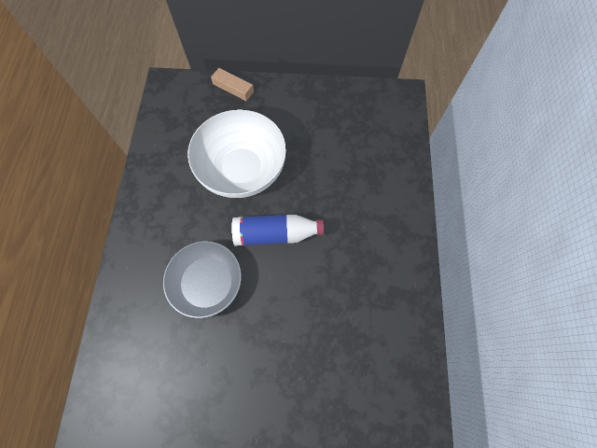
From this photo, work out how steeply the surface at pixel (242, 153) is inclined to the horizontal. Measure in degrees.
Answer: 1°
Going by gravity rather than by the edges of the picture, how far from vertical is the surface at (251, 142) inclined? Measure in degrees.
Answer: 64°
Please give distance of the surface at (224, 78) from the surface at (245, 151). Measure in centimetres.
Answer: 19.1 centimeters
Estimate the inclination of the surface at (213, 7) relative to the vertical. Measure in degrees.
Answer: 0°
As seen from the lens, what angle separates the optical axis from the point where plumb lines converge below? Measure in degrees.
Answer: 21°
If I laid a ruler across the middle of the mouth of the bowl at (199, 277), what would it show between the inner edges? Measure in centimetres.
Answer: 13.9 centimeters
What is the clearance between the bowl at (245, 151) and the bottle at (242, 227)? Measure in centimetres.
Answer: 3.9 centimeters
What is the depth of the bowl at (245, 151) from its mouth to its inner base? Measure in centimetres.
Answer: 6.3 centimeters
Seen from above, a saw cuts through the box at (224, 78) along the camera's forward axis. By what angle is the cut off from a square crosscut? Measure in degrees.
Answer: 31°
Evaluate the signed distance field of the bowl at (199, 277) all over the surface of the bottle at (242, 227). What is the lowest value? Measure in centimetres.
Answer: 1.6 centimeters
